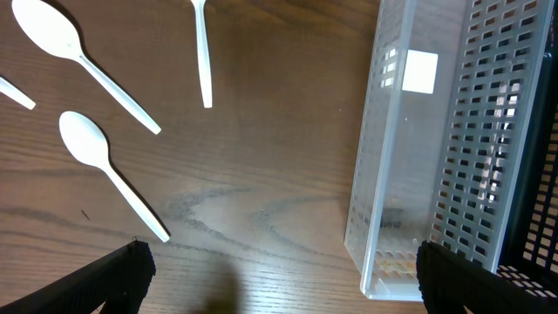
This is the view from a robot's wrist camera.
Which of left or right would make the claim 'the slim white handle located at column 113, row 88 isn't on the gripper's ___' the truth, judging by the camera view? Right.
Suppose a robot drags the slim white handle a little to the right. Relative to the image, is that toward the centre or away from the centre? Toward the centre.
